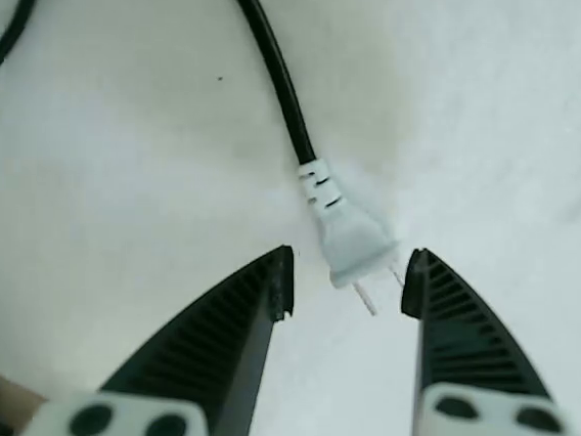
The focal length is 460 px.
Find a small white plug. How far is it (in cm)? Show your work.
Pixel: (359, 245)
Edges: (320, 238), (378, 220)
Span in pixels = sqrt((378 - 320)^2 + (238 - 220)^2) = 61 px
Physical span ≈ 1.9 cm
Distance = focal length * physical span / span in pixels = 460 * 1.9 / 61 = 14.3 cm
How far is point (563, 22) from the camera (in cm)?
11.8
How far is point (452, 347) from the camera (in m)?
0.091
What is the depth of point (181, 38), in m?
0.120
